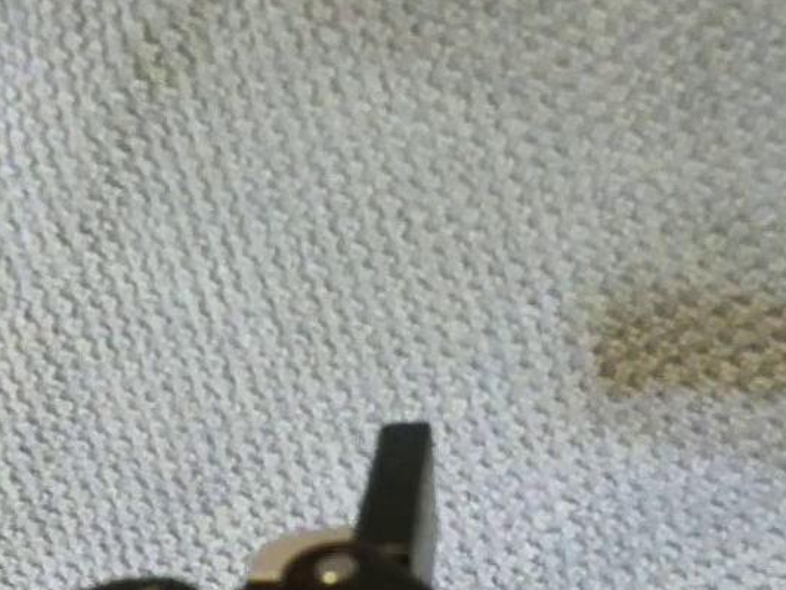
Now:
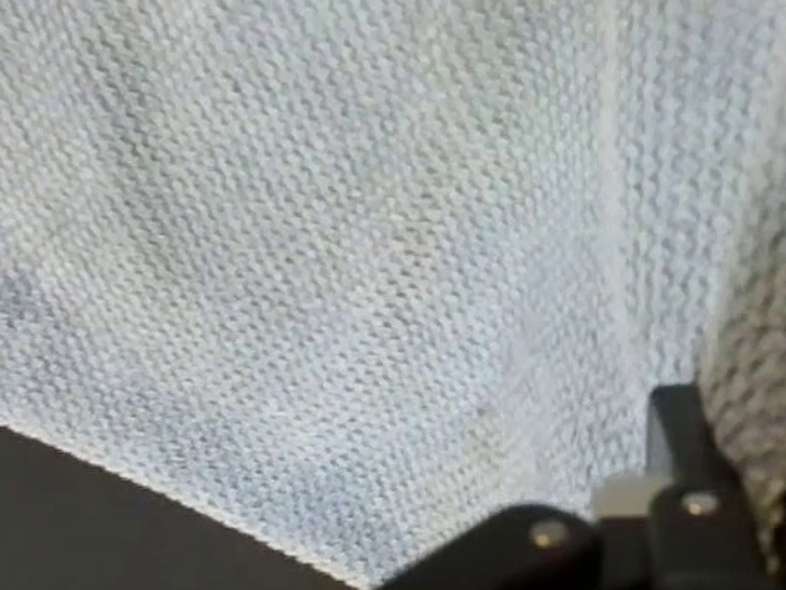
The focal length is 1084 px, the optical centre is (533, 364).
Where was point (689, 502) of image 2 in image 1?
on the gripper
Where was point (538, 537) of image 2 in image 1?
on the gripper
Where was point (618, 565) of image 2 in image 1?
on the gripper
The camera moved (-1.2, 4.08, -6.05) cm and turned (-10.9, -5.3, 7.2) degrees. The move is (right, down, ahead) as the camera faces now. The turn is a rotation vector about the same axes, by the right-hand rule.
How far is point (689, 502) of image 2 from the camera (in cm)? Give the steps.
In image 1: it moves with the camera, so can't triangulate
Depth ≈ 13.0 cm
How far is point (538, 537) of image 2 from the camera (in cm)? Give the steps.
In image 1: it moves with the camera, so can't triangulate
Depth ≈ 11.9 cm
